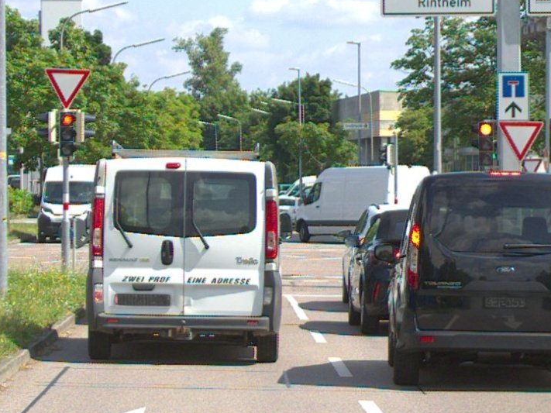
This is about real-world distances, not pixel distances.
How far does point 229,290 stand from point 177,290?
487 millimetres

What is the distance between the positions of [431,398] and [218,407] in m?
2.42

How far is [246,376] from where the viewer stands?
24.0 meters

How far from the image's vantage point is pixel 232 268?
25.0 meters

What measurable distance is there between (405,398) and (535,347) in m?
1.39

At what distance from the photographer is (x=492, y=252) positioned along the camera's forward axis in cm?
2216

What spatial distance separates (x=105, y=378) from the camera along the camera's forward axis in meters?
23.3

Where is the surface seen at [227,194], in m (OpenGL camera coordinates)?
(-0.45, 0.11, -25.10)

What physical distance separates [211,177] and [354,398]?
454 centimetres

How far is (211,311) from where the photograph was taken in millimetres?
25065

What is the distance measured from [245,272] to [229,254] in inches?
8.9

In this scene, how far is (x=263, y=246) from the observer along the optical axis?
25.1 meters

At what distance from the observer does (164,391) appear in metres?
21.6

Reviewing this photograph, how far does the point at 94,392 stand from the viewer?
2153cm

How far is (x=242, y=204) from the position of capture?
27.3 m

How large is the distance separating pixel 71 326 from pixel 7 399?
30.0 ft

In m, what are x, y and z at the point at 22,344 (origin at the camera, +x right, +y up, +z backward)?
(-2.36, -1.28, -24.72)

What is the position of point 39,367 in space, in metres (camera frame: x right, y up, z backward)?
(-2.08, -1.41, -23.36)
